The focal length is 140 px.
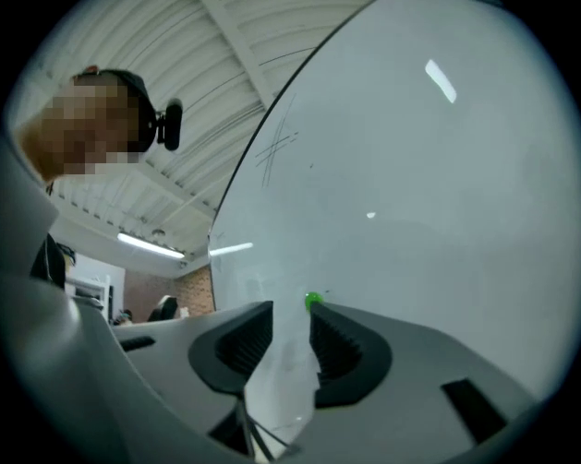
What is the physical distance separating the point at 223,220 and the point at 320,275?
460 millimetres

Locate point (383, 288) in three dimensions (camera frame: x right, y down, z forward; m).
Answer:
(0.091, 0.055, 0.116)

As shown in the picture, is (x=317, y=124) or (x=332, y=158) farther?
(x=317, y=124)

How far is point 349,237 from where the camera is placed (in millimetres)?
149

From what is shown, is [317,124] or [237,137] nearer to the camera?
[317,124]

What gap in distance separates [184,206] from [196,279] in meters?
2.286

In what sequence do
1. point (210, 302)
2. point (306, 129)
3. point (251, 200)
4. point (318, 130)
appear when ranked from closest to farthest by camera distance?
point (318, 130)
point (306, 129)
point (251, 200)
point (210, 302)

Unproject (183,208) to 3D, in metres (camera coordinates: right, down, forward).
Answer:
(-1.545, -0.345, 1.715)

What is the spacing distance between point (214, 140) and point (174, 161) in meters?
0.584

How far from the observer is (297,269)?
0.201m

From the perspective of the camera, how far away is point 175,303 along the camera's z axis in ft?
0.392

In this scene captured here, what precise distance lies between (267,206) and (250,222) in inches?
2.92

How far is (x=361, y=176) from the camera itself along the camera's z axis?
0.142 metres

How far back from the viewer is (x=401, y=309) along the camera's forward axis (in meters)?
0.100

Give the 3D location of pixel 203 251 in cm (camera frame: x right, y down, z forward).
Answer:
(-230.9, 51.8, 336.0)

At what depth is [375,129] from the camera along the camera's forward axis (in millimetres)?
127

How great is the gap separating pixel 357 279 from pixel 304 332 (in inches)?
4.62

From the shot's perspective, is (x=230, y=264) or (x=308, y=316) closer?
(x=308, y=316)

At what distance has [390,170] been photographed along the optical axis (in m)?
0.118

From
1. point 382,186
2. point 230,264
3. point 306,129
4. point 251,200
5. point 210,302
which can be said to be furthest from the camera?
point 210,302

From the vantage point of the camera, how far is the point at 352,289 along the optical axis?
0.140m

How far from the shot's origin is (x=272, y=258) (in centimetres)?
24.9

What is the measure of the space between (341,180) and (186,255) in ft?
14.067
